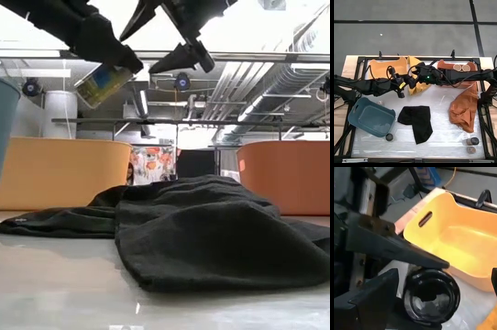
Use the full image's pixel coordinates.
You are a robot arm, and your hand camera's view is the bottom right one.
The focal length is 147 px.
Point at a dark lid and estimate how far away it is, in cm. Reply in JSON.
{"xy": [430, 296], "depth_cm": 11.1}
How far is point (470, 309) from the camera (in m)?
0.33
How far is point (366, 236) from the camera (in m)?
0.11
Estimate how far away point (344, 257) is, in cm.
12.1
